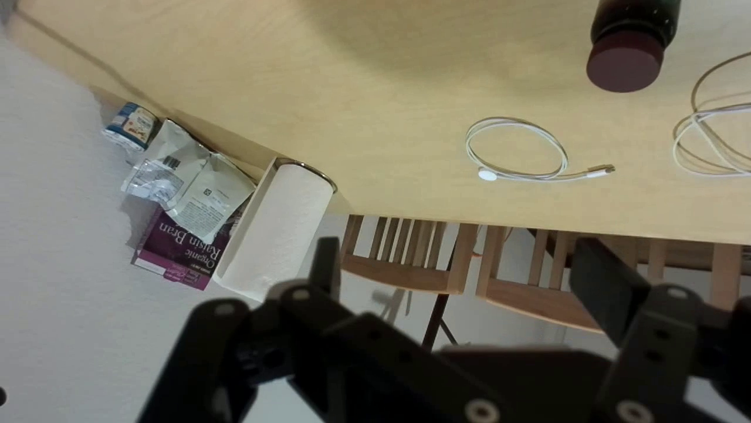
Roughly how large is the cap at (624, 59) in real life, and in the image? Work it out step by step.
Real size ≈ 3.9 cm
Edges: (617, 91), (632, 30)
Size in the image = √((632 - 617)² + (91 - 30)²) = 63 px
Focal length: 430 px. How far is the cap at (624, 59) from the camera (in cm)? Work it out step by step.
Depth = focal length · real size / size in the image = 430 · 3.9 / 63 = 26.6 cm
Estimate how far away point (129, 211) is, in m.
1.007
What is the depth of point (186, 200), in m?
0.971
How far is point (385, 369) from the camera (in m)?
0.082
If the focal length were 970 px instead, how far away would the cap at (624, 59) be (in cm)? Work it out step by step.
Depth = focal length · real size / size in the image = 970 · 3.9 / 63 = 60.0 cm
